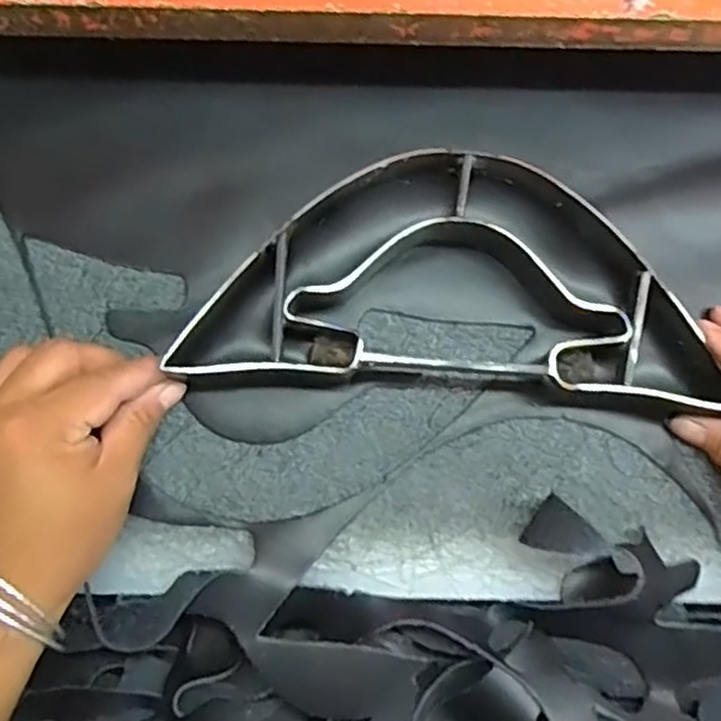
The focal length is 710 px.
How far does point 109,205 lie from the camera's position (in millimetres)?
379

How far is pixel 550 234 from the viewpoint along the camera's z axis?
368 mm

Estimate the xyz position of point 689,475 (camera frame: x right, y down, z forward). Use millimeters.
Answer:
(162, 56, 355)

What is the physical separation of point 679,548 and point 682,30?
0.813ft

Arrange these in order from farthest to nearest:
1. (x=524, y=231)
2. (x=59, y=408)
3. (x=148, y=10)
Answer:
(x=524, y=231) > (x=148, y=10) > (x=59, y=408)

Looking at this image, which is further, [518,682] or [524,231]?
[524,231]

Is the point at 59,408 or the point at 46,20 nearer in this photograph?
the point at 59,408

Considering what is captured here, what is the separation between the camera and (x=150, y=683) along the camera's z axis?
1.143 ft

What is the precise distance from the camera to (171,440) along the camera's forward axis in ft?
1.159

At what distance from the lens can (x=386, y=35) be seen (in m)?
0.339

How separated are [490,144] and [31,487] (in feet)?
0.923

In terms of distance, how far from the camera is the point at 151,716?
351 millimetres

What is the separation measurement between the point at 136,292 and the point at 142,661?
7.10 inches

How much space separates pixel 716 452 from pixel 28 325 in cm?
34.3

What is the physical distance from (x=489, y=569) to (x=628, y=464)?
0.086 m

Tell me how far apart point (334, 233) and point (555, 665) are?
23.3 cm

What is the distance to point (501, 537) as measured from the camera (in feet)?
1.141

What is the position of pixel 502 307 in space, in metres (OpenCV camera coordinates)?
(0.074, -0.028, 0.373)

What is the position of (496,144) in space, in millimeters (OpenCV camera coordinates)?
(74, -118, 385)

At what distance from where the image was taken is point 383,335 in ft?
1.203

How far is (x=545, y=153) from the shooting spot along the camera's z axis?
386 mm

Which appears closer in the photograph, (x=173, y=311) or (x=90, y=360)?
(x=90, y=360)

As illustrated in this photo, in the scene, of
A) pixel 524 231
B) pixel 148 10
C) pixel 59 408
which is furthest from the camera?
pixel 524 231
